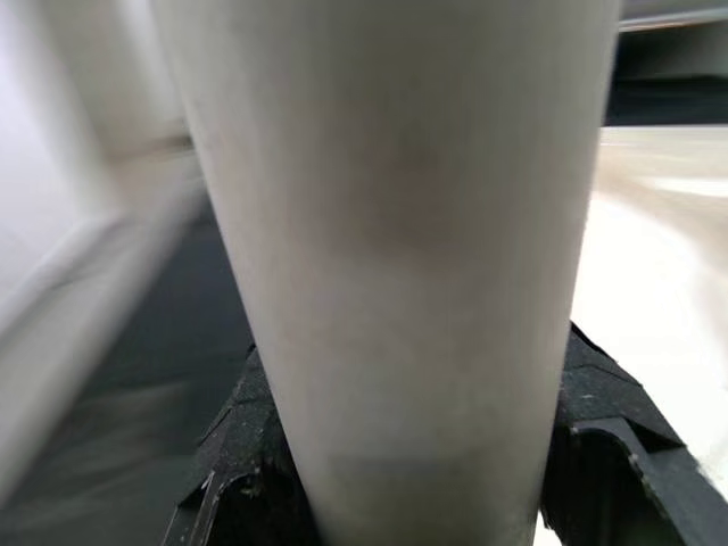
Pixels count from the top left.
**Estimate how far from the lens the leg at 398,262 is.**
48mm.

**is the surface at 559,386 closer than 100mm to the camera**
Yes.

**does the surface at 487,31 sit further than 24mm away from the lens**
Yes.

**Give the 3D distance separating the leg at 398,262 and the surface at 427,466.**
25mm.

**What's the distance from my viewpoint to the surface at 510,448?**
56mm.

